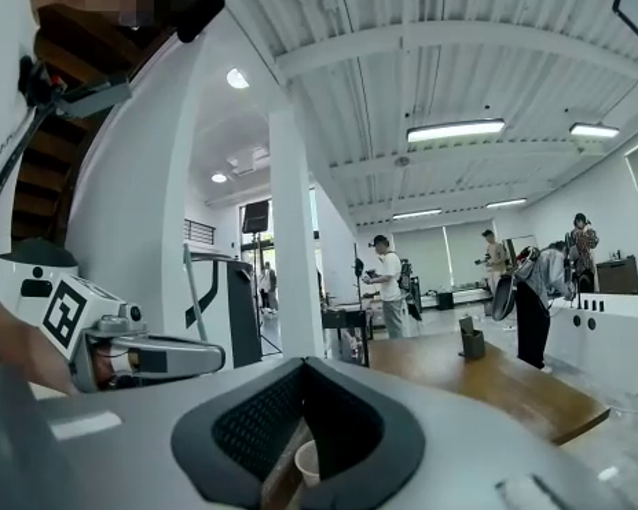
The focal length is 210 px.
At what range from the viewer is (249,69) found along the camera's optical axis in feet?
3.86

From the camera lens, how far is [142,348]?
4.92 inches

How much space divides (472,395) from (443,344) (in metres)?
0.52

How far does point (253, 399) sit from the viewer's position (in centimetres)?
6.4

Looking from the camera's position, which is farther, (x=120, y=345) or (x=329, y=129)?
(x=329, y=129)

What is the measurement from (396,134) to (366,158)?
63.7 cm

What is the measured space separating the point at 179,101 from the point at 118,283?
857 millimetres

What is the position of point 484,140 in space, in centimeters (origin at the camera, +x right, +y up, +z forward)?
(245.6, 167.1, 240.4)

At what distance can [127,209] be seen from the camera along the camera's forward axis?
0.69 metres

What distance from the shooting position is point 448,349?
86.2 centimetres

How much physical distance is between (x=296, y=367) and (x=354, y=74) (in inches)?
89.42

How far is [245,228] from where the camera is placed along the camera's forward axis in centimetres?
204.0

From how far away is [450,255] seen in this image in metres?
4.54

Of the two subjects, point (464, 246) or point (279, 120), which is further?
point (464, 246)

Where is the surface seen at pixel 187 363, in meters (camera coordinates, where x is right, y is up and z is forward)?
(-0.109, -0.091, 0.142)

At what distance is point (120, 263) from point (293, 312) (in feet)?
3.31

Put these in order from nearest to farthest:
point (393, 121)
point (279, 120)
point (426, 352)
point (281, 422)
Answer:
point (281, 422) → point (426, 352) → point (279, 120) → point (393, 121)

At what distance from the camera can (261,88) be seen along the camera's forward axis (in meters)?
1.38

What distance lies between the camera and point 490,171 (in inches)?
127.31

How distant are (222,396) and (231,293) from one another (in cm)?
129.9

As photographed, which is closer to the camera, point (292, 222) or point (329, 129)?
point (292, 222)

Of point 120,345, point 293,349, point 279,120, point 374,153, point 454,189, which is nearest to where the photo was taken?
point 120,345

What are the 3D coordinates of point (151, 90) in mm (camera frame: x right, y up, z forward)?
(-986, 1006, 826)
